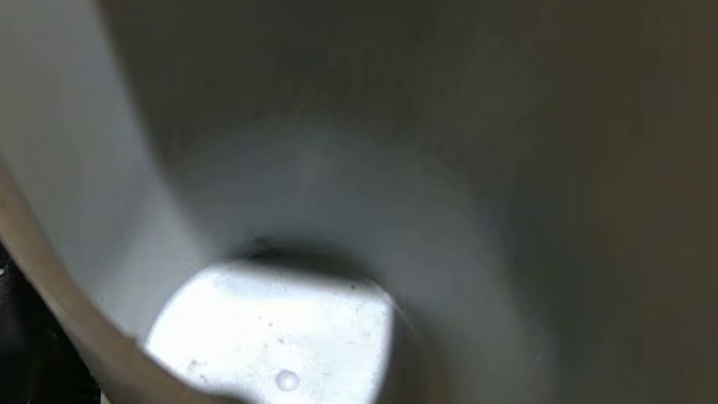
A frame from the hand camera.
[request] Depth-wise, which is further back, the surface at x=312, y=334 or the surface at x=525, y=45?
[reply] the surface at x=312, y=334
[request] Estimate the camera's range to the surface at x=348, y=234. Give it in centimeters.
[reply] 15cm
[request] Quick one: depth of the surface at x=545, y=130 in centimeters?
[reply] 10cm
[request] Could you tell me how far apart the surface at x=525, y=45 and the surface at x=545, y=130 really are in centimeters?
[reply] 1cm
